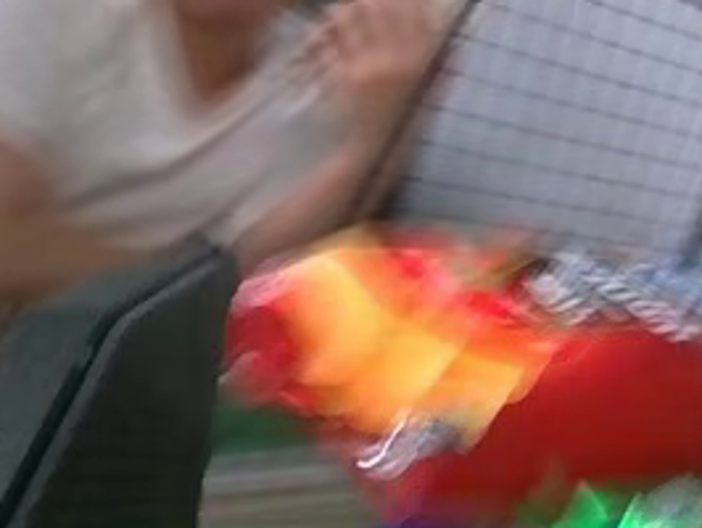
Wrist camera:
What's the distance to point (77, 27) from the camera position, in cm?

87.8 centimeters

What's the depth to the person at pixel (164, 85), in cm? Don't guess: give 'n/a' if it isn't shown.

90.5 centimeters

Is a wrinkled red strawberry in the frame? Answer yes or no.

No

